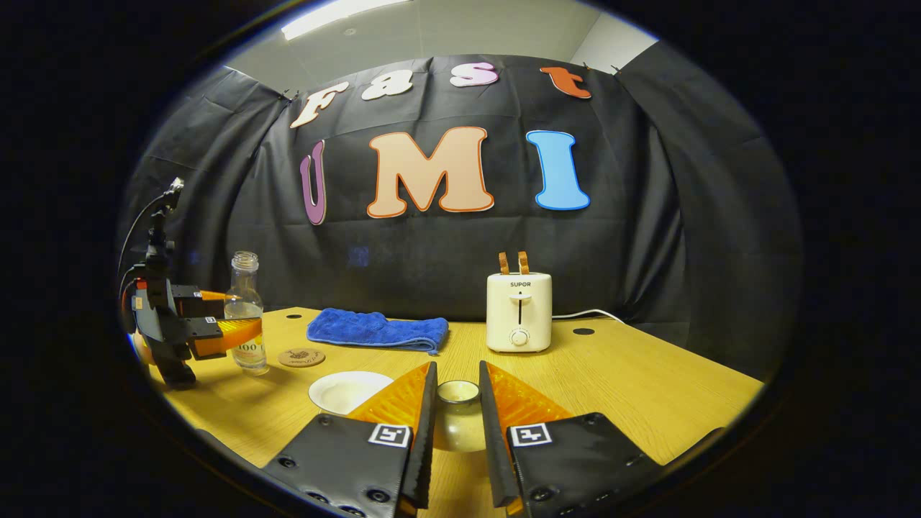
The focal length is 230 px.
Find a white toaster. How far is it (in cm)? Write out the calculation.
Location: (519, 293)
Endpoints: (486, 312), (551, 312)
Size in pixels = 551 - 486 = 65 px
Actual size ~ 12.6 cm
Depth = focal length * actual size / size in pixels = 230 * 12.6 / 65 = 44.6 cm
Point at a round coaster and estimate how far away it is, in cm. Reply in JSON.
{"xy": [302, 357], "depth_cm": 32.1}
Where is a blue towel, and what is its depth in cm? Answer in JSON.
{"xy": [343, 328], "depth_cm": 48.2}
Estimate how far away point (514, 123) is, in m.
0.611
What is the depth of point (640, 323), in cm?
54.4
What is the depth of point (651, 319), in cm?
52.7
